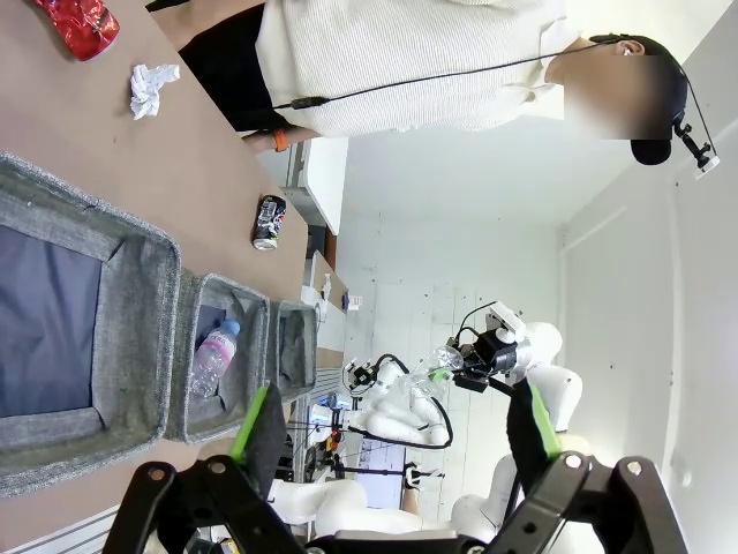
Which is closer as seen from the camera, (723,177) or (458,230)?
(723,177)

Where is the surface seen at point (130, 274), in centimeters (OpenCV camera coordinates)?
(-27.1, -1.1, 41.5)

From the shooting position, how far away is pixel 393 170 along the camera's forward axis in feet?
10.62

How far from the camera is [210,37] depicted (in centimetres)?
65.1

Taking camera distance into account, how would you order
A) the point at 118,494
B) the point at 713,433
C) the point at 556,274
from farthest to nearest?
1. the point at 556,274
2. the point at 713,433
3. the point at 118,494

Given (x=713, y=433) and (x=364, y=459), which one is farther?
(x=364, y=459)

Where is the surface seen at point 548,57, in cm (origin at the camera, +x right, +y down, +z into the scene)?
(30.8, -39.8, 61.8)

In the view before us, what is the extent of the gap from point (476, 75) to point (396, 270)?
10.688 ft

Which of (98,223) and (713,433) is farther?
(713,433)

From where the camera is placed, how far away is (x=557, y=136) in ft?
8.12

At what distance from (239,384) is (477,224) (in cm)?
350.1

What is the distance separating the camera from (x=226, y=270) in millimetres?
729

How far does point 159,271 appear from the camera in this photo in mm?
414

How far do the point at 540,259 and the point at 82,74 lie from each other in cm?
395.2

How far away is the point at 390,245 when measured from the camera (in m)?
3.94

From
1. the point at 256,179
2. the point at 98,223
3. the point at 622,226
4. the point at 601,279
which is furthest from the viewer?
the point at 601,279

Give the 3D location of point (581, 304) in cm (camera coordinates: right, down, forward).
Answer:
(176.7, 17.3, 325.6)

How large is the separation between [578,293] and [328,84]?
3294 mm

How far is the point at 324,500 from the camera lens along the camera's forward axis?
91.8cm

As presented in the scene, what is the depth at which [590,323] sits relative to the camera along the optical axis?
3052 millimetres

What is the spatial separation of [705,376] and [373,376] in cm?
174.1

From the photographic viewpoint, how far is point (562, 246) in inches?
148.70

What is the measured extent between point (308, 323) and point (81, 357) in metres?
0.74
